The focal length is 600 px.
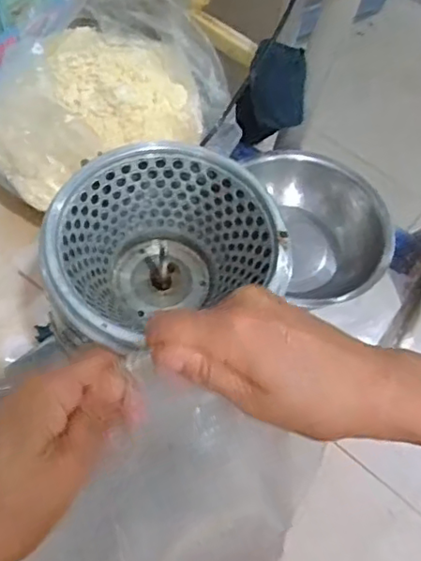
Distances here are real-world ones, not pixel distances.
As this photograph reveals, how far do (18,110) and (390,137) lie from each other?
52.89 inches

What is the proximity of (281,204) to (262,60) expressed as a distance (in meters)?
0.252

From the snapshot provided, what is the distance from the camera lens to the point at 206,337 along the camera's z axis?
0.304 metres

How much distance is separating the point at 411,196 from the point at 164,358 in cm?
171.4

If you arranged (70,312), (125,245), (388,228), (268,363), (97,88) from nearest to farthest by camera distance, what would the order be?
(268,363), (70,312), (125,245), (97,88), (388,228)

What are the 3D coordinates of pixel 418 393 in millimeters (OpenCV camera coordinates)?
(101, 55, 309)

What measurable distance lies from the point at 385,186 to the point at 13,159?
4.299ft

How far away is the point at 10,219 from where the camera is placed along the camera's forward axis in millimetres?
1069

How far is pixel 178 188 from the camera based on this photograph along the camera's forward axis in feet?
2.125

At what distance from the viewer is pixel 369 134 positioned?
195.8cm

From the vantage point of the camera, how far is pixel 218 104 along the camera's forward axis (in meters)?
1.030

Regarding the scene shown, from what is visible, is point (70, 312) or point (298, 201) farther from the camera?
point (298, 201)

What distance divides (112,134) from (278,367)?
75.1 centimetres

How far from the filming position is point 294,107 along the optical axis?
1058 mm

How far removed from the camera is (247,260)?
24.29 inches

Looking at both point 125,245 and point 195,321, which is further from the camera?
point 125,245

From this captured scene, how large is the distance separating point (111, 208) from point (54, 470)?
395 millimetres

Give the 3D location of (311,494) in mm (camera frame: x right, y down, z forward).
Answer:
(213, 457, 1334)

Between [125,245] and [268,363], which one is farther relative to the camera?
[125,245]

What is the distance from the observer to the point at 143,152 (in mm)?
627

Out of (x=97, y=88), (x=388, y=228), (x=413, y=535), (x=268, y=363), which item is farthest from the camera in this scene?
(x=413, y=535)

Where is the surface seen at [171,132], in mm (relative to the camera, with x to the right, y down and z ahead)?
(-67, -250, 1004)

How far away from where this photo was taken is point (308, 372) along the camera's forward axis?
299mm
